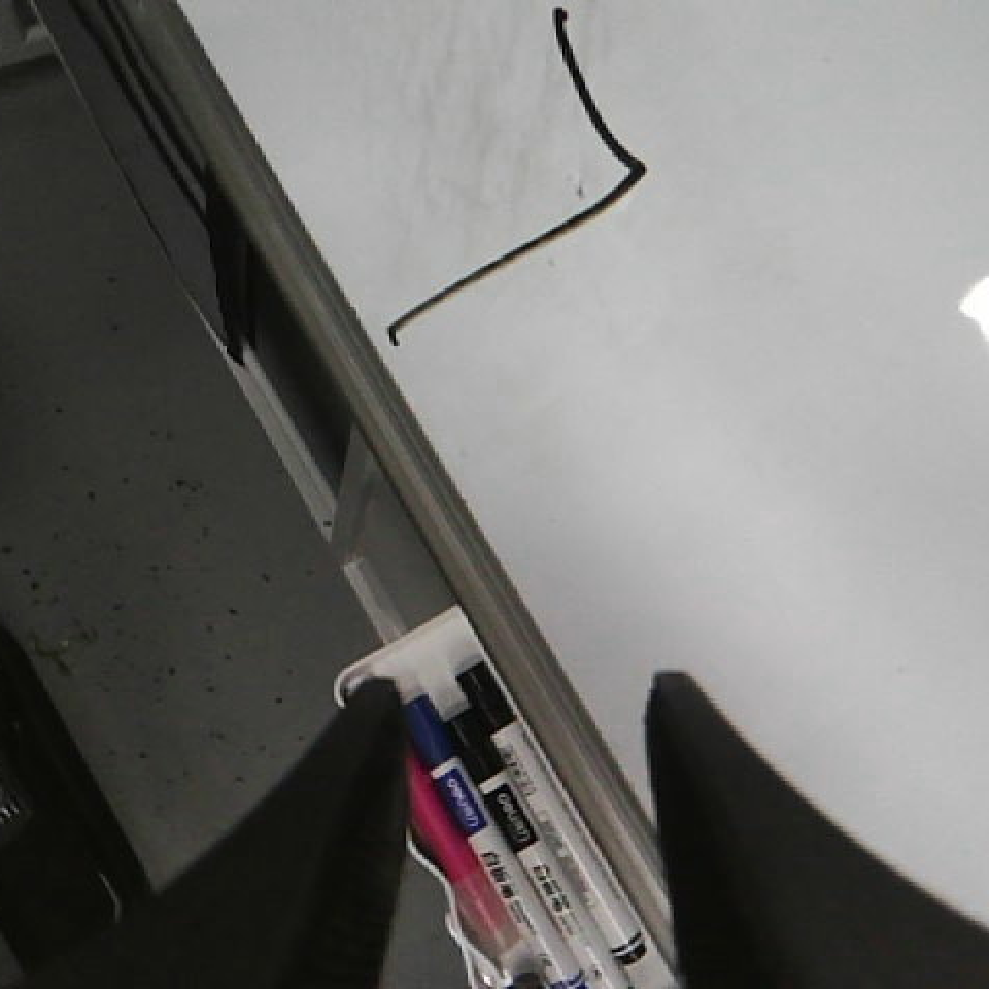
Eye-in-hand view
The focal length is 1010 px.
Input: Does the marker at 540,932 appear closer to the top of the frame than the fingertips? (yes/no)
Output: No.
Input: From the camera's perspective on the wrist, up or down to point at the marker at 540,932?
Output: Down, in its own frame.
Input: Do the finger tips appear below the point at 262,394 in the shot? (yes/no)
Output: Yes.
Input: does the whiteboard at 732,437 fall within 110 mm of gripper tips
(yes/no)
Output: no
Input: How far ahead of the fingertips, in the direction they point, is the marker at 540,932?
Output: 241 mm forward.
